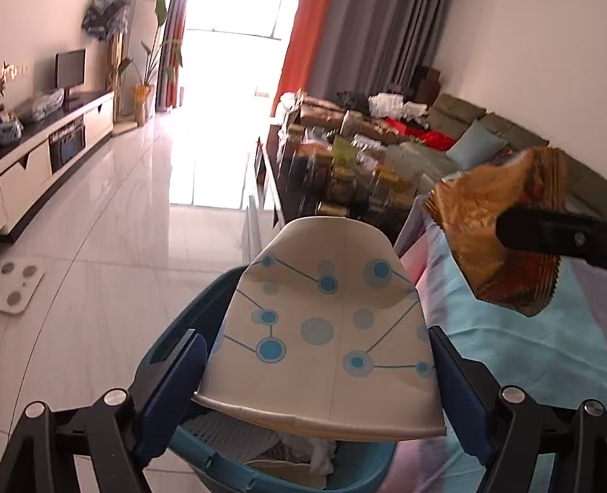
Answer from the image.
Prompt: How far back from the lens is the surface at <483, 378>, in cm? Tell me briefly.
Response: The depth of the surface at <483, 378> is 7.5 centimeters.

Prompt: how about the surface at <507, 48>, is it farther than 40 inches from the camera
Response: Yep.

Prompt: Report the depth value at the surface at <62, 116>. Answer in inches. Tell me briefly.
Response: From the viewpoint of this photo, the surface at <62, 116> is 53.8 inches away.

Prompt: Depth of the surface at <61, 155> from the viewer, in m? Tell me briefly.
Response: Seen from the camera, the surface at <61, 155> lies at a depth of 1.404 meters.

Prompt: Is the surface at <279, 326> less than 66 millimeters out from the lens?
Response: Nope.

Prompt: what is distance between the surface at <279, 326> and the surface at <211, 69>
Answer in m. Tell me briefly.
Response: Going straight from the surface at <279, 326> to the surface at <211, 69> covers 3.879 meters.

